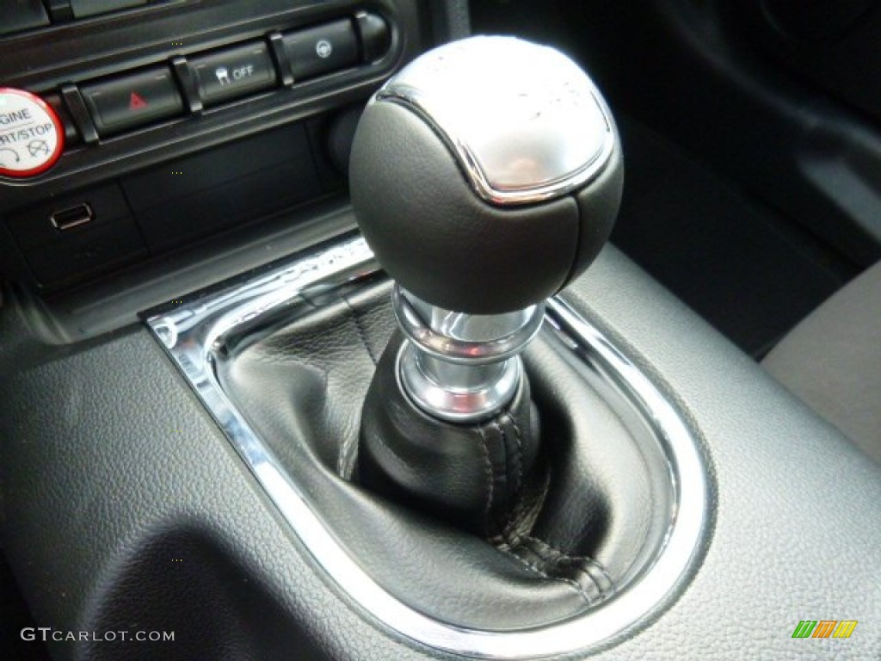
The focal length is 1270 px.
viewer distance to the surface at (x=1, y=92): 13.3 inches.
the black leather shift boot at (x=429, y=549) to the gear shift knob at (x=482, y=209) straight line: 4.3 inches.
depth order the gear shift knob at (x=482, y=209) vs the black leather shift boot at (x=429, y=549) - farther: The black leather shift boot.
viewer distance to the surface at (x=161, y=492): 13.3 inches.
